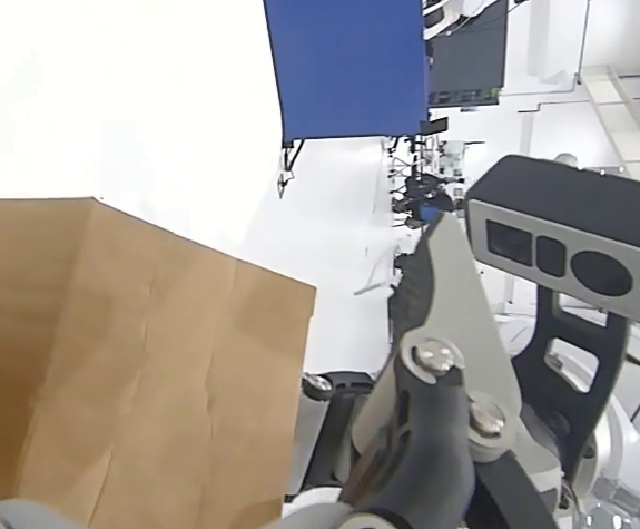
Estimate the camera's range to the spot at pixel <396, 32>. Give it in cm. ~102.1 centimetres
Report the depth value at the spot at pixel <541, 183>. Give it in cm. ~20.4 centimetres
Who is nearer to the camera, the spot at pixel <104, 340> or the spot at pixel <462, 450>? the spot at pixel <462, 450>
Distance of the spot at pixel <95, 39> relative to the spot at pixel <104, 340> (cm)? ~18.8 centimetres
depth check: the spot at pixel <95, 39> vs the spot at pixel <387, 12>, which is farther the spot at pixel <387, 12>
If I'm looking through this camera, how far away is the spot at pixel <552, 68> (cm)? ~692.3 centimetres
